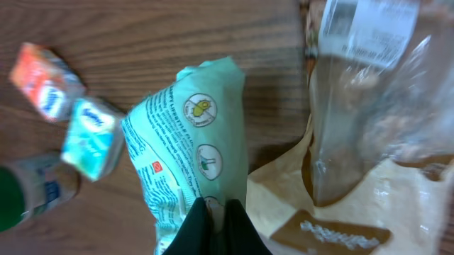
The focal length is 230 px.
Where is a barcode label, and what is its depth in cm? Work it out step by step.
Pixel: (367, 25)
Opposite edges: (322, 18), (411, 37)
Apparent size = √((411 − 322)² + (37 − 18)²) = 91 px
True size ≈ 5.3 cm
Depth = focal length × true size ÷ apparent size = 230 × 5.3 ÷ 91 = 13.4 cm
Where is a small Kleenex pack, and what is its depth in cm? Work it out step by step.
Pixel: (93, 142)
Opposite edges: (85, 175), (104, 103)
Apparent size = √((104 − 85)² + (175 − 103)²) = 74 px
True size ≈ 8.0 cm
Depth = focal length × true size ÷ apparent size = 230 × 8.0 ÷ 74 = 24.9 cm
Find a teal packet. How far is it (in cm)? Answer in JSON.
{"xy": [183, 126], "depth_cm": 8.8}
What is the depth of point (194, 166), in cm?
8.7
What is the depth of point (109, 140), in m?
0.227
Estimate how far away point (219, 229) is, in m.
0.081
